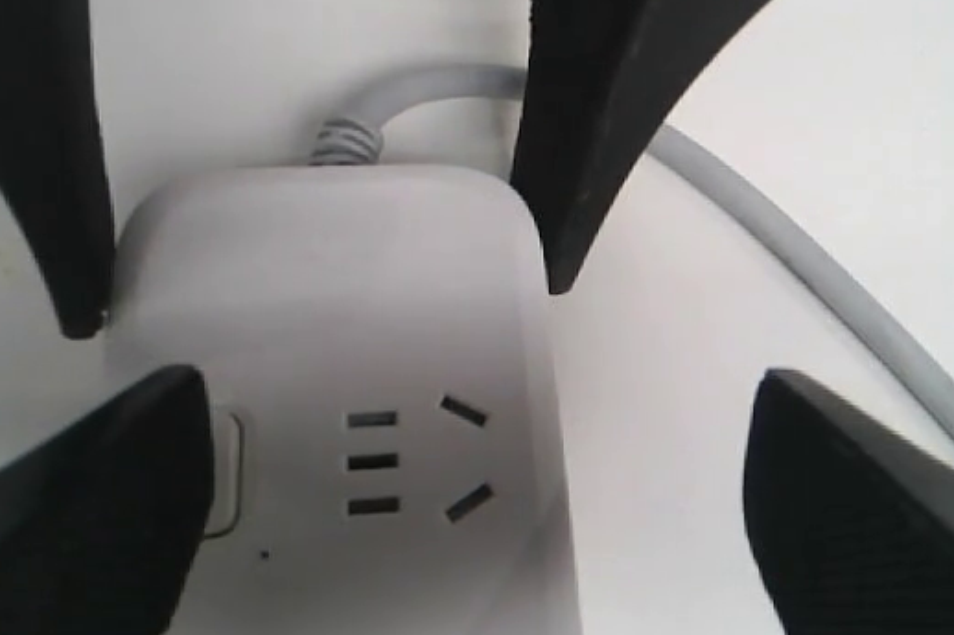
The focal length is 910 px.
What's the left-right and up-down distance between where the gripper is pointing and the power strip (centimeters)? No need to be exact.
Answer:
Left 2 cm, up 1 cm
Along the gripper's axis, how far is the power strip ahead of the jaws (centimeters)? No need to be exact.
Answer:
Around 3 cm
